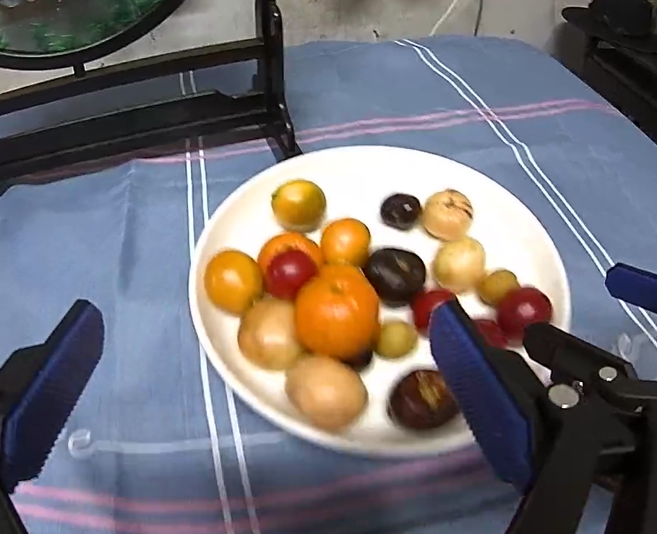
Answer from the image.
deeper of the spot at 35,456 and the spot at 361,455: the spot at 361,455
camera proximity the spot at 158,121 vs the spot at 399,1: the spot at 158,121
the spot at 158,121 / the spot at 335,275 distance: 0.244 m
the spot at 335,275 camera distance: 0.234 m
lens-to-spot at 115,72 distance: 0.313 m
